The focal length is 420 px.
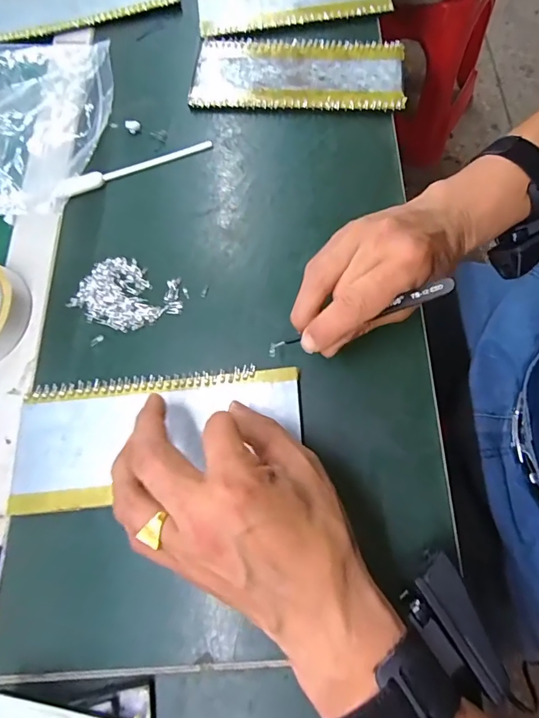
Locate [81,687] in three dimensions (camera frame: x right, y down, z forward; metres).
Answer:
(-0.109, 0.192, 0.298)

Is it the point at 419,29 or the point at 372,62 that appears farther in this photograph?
the point at 419,29

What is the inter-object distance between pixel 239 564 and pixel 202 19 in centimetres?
48.3

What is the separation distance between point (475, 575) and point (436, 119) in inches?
47.24

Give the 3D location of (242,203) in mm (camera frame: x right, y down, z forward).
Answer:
(-22, -139, 360)

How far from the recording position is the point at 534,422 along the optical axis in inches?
15.30

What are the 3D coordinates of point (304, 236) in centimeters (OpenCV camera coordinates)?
(3.1, -10.6, 34.8)

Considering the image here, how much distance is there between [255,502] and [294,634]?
67 millimetres

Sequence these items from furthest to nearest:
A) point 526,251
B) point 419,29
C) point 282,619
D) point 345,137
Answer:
point 419,29 → point 345,137 → point 526,251 → point 282,619

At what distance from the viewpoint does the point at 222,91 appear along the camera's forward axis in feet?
1.246

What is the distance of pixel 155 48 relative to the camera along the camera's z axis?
405 millimetres

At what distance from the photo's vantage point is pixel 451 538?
28.7 centimetres

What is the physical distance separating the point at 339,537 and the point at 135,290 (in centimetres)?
23.9

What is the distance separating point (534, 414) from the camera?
15.38 inches

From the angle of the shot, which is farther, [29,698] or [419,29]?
[419,29]

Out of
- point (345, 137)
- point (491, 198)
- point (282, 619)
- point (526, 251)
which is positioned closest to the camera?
point (282, 619)

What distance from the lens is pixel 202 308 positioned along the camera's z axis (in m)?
0.340

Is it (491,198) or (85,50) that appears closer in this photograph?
(491,198)

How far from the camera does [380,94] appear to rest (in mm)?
353

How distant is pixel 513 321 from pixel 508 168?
220 mm

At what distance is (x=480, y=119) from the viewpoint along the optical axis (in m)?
1.145

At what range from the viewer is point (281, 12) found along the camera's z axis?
391 mm

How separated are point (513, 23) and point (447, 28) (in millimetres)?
707
